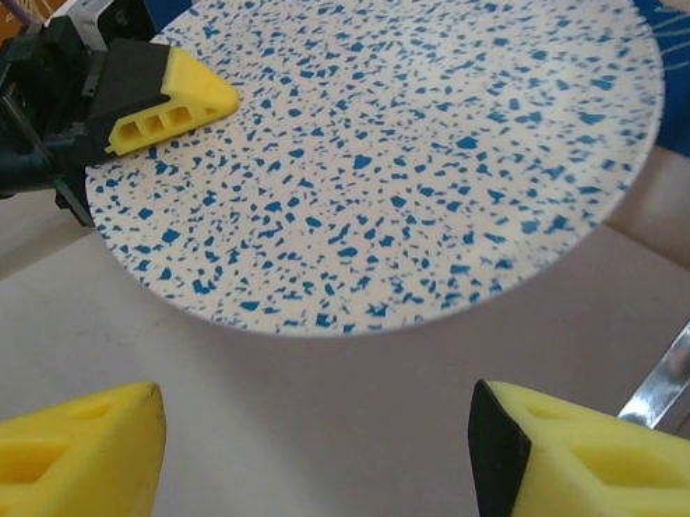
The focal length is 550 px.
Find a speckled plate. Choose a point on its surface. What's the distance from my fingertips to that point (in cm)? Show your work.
Where the fingertips would meet: pixel (318, 410), depth ≈ 9.4 cm
Speckled plate: pixel (450, 91), depth ≈ 23.7 cm
Forward = object depth - fingertip depth = 23.7 - 9.4 = 14.3 cm
Right of the fingertips ≈ 5.9 cm
Down from the fingertips ≈ -8.6 cm
Straight-line distance = √(forward² + right² + down²) = √(14.3² + 5.9² + (-8.6)²) = 17.7 cm
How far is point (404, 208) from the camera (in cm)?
20.4
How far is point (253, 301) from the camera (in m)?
0.19
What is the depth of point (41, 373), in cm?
59.4
